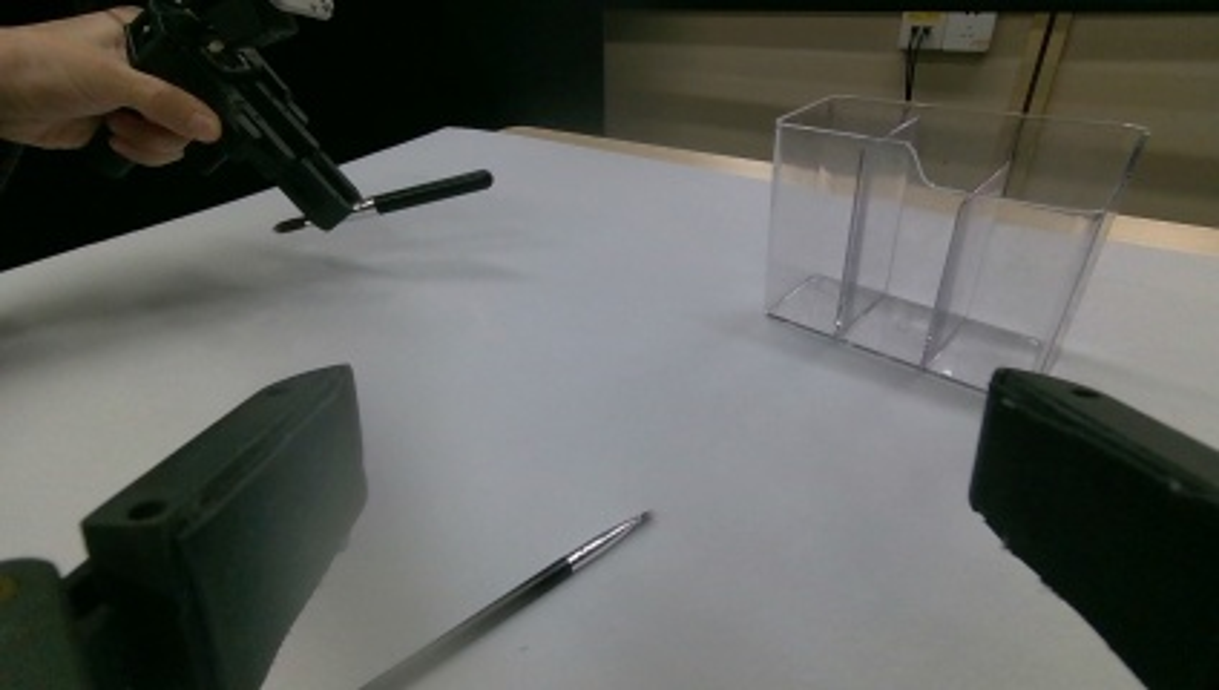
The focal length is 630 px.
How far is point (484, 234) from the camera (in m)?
0.447
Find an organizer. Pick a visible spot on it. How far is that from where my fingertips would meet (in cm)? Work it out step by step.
Where the fingertips would meet: at (657, 391), depth ≈ 11.2 cm
Organizer: at (941, 205), depth ≈ 24.1 cm
Ahead = object depth - fingertip depth = 24.1 - 11.2 = 12.9 cm
Right of the fingertips ≈ 12.1 cm
Down from the fingertips ≈ -6.2 cm
Straight-line distance = sqrt(ahead^2 + right^2 + down^2) = sqrt(12.9^2 + 12.1^2 + (-6.2)^2) = 18.7 cm
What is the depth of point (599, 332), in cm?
32.8
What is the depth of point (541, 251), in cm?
41.6
